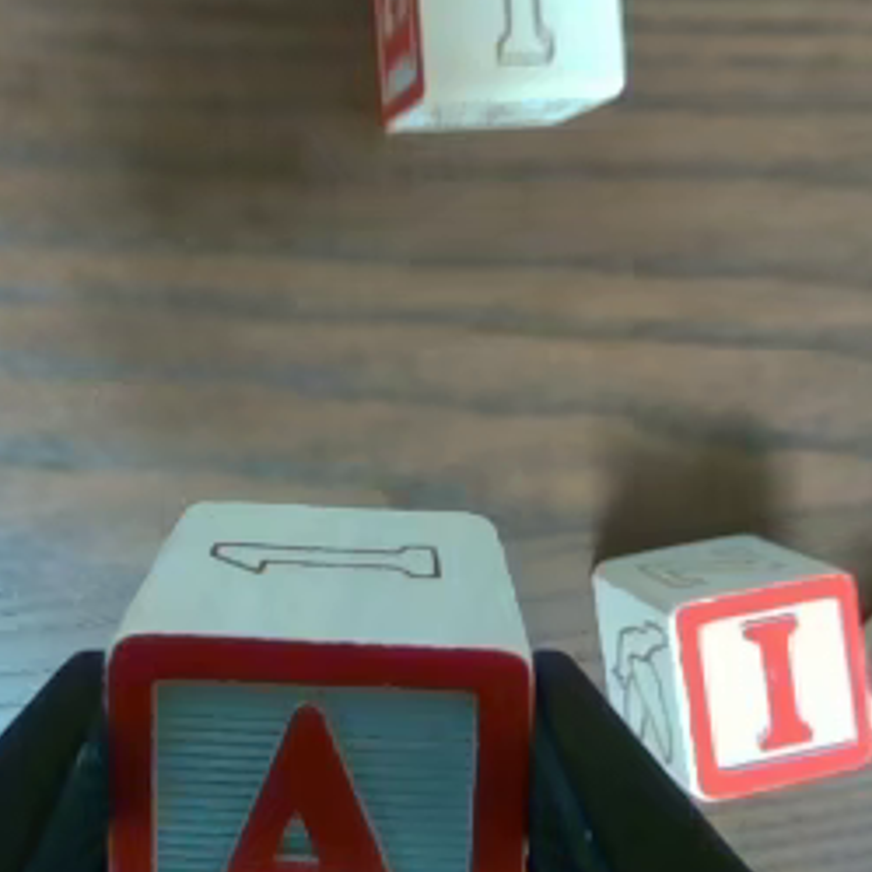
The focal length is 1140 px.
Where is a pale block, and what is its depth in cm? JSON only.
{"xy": [730, 611], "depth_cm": 16.7}
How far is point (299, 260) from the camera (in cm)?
18.8
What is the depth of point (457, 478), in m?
0.19
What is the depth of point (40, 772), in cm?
7.1
